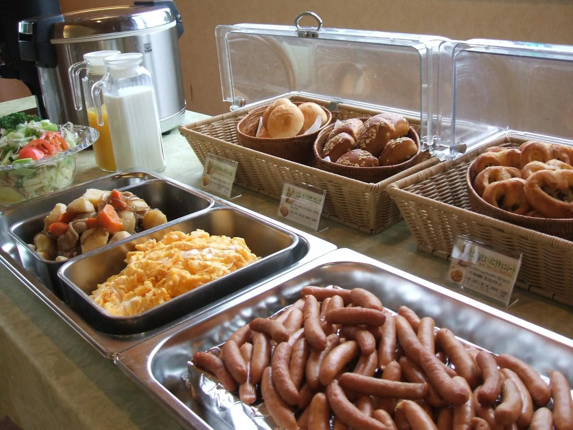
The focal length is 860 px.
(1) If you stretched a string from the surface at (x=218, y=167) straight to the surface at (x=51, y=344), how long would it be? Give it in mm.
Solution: 546 millimetres or so.
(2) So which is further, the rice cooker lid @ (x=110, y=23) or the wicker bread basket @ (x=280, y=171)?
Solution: The rice cooker lid lies farther out.
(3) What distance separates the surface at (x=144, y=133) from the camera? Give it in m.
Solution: Approximately 1.790 metres.
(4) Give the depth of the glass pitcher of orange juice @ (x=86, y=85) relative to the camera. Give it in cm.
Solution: Depth: 179.3 centimetres.
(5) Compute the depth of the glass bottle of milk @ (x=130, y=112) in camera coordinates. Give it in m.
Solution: The depth is 1.753 metres.
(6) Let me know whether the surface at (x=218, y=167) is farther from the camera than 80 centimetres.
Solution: yep
